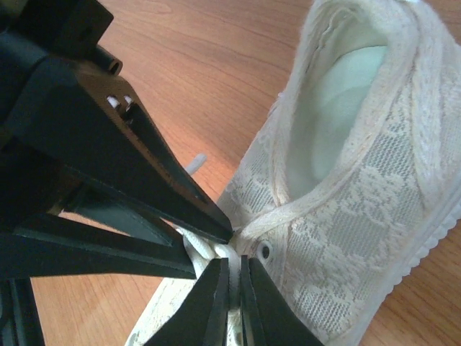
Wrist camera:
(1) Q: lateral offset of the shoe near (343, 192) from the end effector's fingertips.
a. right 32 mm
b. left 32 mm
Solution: a
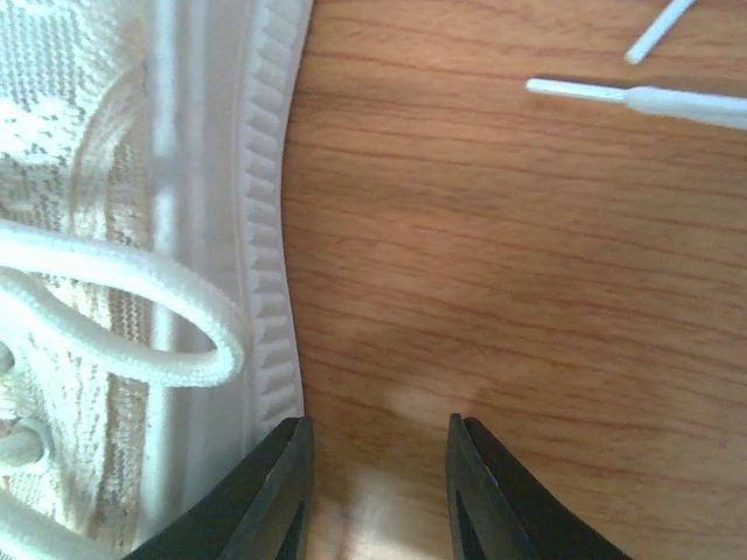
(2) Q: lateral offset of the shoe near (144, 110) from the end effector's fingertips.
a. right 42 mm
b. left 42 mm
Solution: b
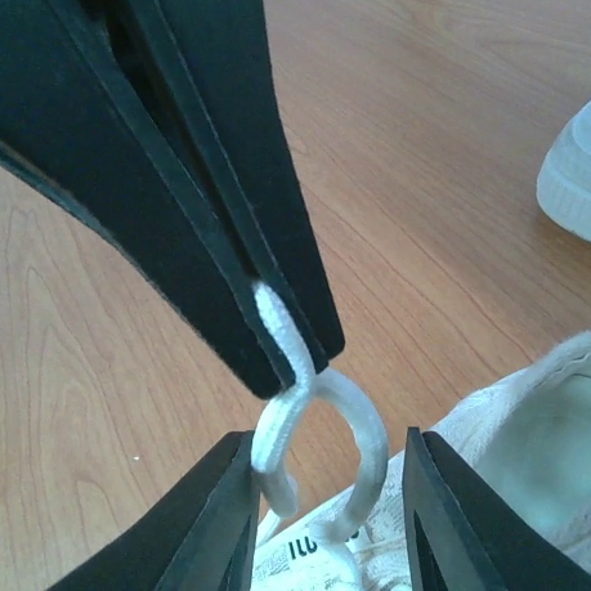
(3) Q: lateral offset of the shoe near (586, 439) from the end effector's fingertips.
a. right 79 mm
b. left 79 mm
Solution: a
